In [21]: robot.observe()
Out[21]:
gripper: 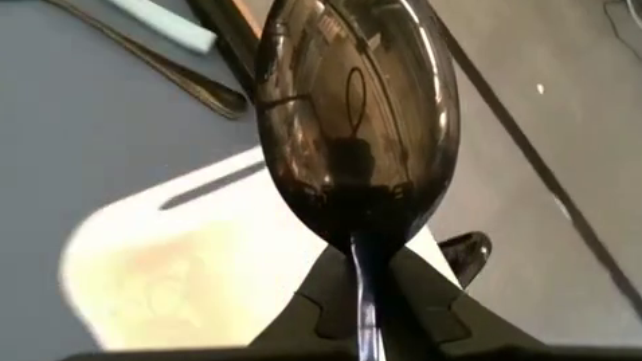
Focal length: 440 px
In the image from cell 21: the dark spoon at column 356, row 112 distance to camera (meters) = 0.088
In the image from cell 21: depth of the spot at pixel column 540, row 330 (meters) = 1.372
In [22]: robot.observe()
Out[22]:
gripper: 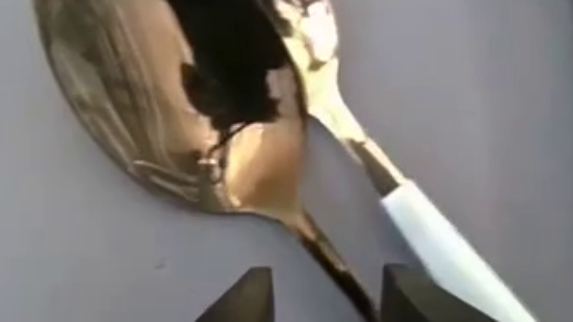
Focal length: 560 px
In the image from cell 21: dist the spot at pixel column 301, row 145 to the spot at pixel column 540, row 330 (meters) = 1.537
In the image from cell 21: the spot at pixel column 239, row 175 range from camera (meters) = 0.264
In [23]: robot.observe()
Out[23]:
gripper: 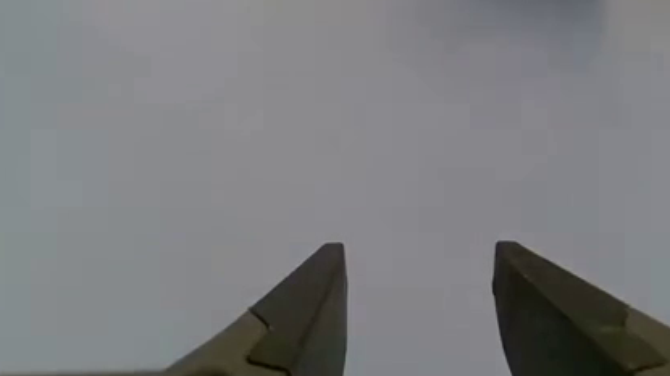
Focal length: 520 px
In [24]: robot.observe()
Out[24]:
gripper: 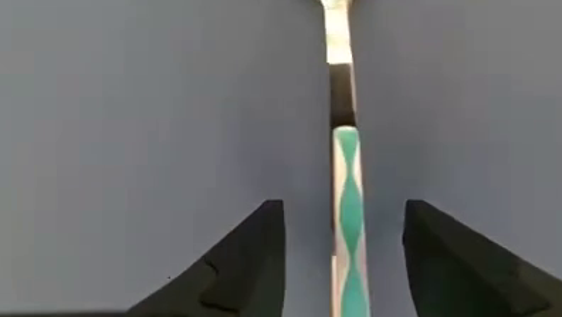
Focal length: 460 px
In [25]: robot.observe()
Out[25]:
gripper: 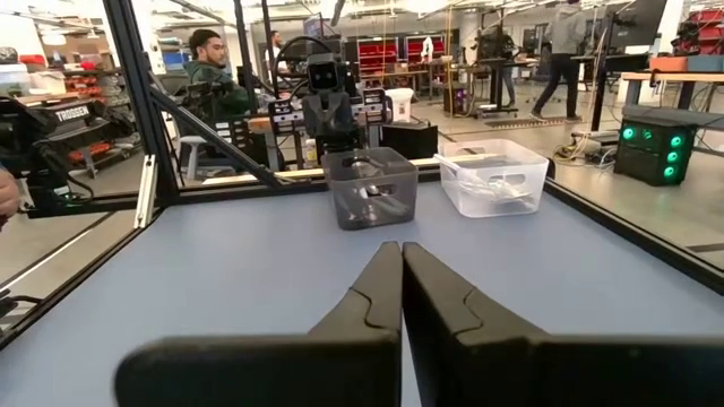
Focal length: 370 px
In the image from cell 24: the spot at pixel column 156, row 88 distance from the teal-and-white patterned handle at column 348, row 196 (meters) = 0.056
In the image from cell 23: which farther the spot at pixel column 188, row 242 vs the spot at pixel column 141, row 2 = spot at pixel column 141, row 2
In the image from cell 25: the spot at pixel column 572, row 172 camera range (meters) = 3.386
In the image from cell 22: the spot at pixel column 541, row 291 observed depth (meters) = 0.123
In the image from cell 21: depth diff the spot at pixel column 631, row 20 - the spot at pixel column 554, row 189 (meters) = 0.622
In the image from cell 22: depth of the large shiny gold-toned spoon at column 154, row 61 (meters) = 0.100
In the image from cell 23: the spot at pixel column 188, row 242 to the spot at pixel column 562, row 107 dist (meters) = 0.231
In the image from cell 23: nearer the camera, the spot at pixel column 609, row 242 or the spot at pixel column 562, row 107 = spot at pixel column 609, row 242
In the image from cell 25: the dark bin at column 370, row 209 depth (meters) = 0.562
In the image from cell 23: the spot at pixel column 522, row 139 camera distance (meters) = 0.302
